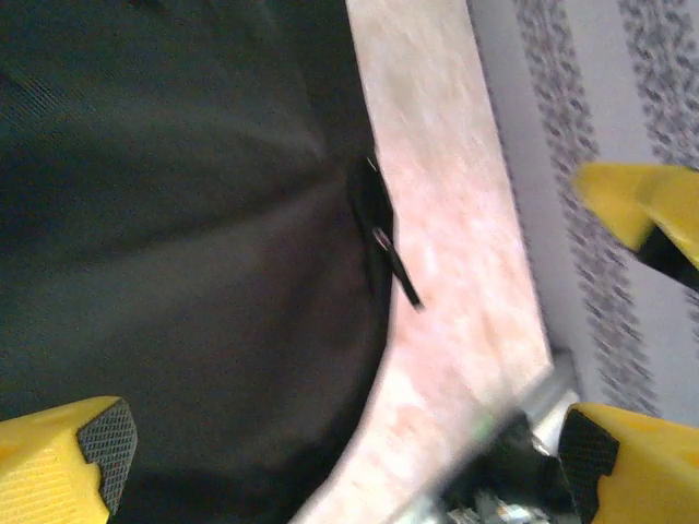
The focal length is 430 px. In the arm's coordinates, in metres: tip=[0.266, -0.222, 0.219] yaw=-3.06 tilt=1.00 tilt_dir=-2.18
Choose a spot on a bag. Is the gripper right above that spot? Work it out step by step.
Bag: at (200, 261)
Spot straight below the gripper: (146, 399)
Offset right in the picture ≈ 0.013 m
Offset up in the picture ≈ 0.059 m
Picture right, in the arm's axes = (cos(yaw), sin(yaw)) = (cos(-3.06), sin(-3.06)) = (-0.997, -0.082)
Picture up, in the arm's axes = (-sin(yaw), cos(yaw)) = (0.082, -0.997)
Move = offset right × picture right + offset up × picture up = 0.013 × (-0.997, -0.082) + 0.059 × (0.082, -0.997) = (-0.008, -0.060) m
New position = tip + move = (0.266, -0.222) + (-0.008, -0.060) = (0.258, -0.282) m
Length of the move = √((-0.008)² + (-0.060)²) = 0.061 m
Lined up (within 0.02 m)? 0.061 ≥ 0.02, so no
